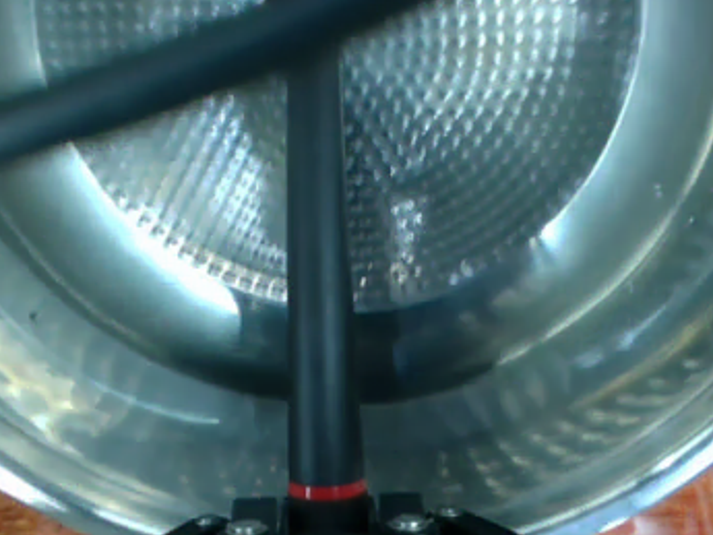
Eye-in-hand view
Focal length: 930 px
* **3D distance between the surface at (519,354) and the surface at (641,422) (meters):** 0.057
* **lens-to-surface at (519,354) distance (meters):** 0.321
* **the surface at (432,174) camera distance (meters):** 0.319
